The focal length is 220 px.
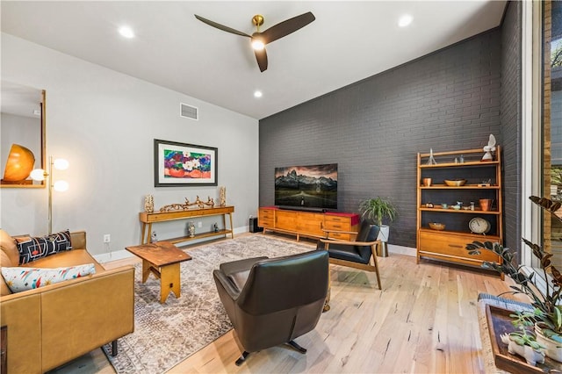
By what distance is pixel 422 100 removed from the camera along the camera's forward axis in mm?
3801

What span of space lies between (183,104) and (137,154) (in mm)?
1415

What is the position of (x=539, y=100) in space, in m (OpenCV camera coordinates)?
(2.46, -0.82, 2.08)

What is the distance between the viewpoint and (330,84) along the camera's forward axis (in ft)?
14.9

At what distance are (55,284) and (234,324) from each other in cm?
112

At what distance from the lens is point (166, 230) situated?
4.37 metres

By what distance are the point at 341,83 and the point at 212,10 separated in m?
2.85

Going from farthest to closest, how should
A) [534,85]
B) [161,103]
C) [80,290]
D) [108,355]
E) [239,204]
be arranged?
[239,204] → [161,103] → [534,85] → [108,355] → [80,290]

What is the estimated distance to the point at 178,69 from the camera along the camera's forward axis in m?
3.70

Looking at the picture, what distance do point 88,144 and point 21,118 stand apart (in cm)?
150

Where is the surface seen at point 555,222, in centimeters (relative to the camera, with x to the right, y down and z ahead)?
(233, 30, 185)

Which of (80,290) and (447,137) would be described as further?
(447,137)

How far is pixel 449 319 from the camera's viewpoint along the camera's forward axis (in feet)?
6.75

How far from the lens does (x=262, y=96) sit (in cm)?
486

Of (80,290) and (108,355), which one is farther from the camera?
(108,355)

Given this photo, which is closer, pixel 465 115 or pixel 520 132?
pixel 520 132

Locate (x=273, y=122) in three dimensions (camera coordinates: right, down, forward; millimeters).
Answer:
(-208, -1795, 6066)

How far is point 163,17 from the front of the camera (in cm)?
265

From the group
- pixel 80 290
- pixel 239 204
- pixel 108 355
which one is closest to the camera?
pixel 80 290

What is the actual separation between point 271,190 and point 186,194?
2.23 meters

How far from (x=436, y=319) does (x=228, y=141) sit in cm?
504

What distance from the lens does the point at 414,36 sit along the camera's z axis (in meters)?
3.25

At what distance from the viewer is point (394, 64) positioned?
396 cm
